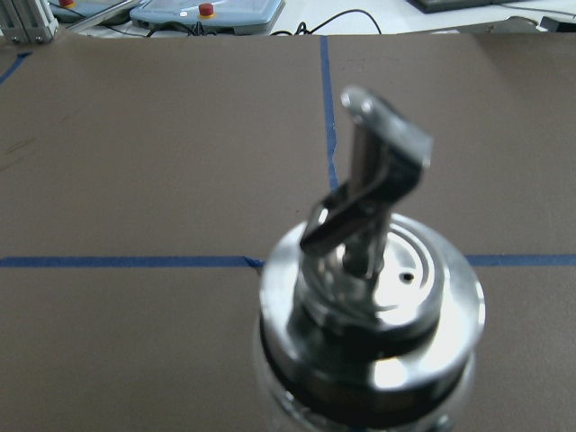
(1) If you stretched a string from pixel (x=164, y=122) straight to pixel (x=496, y=418), how long would it be? Tell me briefly.
Solution: It comes to 38.5cm.
(2) Estimate the depth separation of pixel (x=556, y=99) relative to pixel (x=456, y=406). Tell me briefly.
Solution: Roughly 22.3cm.
(3) Does pixel (x=496, y=418) or pixel (x=164, y=122) sit farther from the camera? Tell me briefly.
Solution: Pixel (x=164, y=122) is further.
